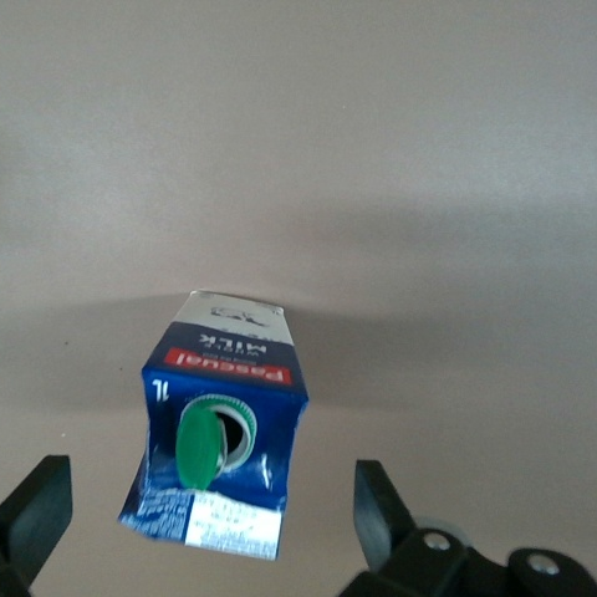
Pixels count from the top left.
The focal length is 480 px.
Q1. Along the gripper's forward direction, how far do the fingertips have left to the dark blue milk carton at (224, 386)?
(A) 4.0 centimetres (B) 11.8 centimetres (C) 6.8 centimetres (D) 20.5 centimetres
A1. (A)

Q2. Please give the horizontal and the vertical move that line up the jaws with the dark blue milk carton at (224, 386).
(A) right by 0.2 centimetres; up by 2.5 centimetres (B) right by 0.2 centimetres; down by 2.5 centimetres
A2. (A)

